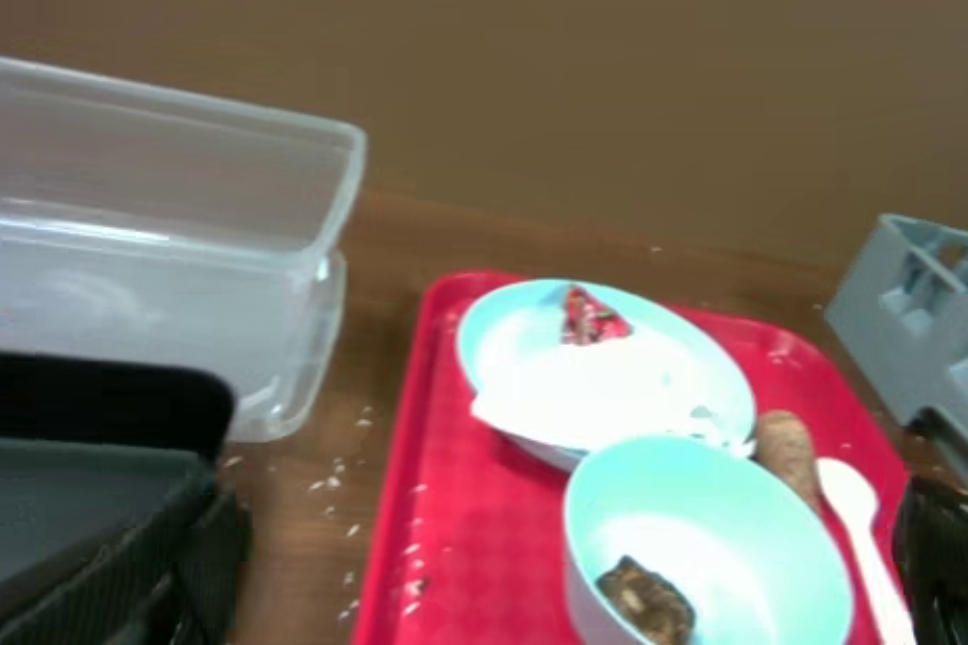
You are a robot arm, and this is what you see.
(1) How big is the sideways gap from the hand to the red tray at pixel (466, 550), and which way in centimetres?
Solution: 4.6 to the left
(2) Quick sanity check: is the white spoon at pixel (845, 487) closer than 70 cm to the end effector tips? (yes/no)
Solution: yes
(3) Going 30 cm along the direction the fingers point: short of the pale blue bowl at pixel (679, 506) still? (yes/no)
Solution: no
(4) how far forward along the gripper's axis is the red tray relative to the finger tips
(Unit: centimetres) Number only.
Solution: 14.2
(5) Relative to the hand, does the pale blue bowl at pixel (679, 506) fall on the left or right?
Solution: right
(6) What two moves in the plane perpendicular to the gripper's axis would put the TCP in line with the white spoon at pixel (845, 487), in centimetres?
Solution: 16.0 to the right and 21.2 down
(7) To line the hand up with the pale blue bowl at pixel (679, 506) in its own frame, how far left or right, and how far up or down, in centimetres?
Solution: 5.1 to the right and 16.7 down
